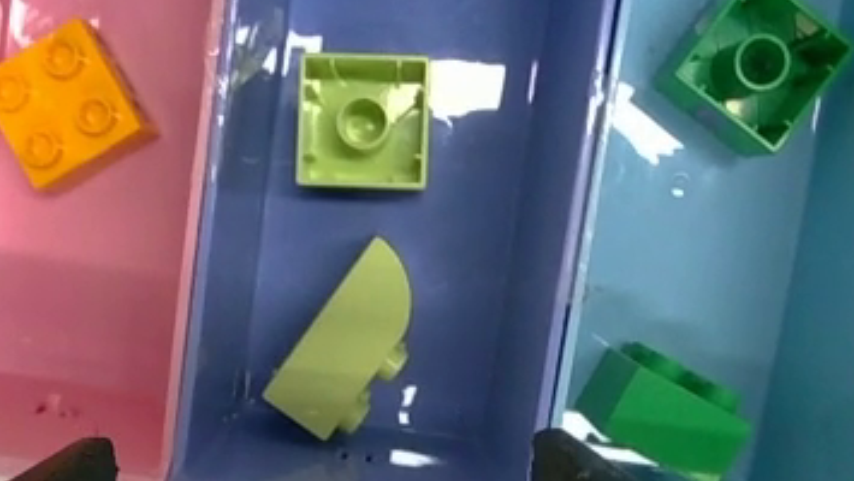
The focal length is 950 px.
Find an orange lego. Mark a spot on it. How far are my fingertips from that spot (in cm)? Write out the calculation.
Where the fingertips would meet: at (322, 457), depth ≈ 14.9 cm
Orange lego: at (58, 99), depth ≈ 23.5 cm
Forward = object depth − fingertip depth = 23.5 − 14.9 = 8.6 cm
Right of the fingertips ≈ -6.8 cm
Down from the fingertips ≈ -7.7 cm
Distance = √(forward² + right² + down²) = √(8.6² + (-6.8)² + (-7.7)²) = 13.4 cm
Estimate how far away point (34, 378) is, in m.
0.260
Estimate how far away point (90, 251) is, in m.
0.258
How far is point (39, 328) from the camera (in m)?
0.261
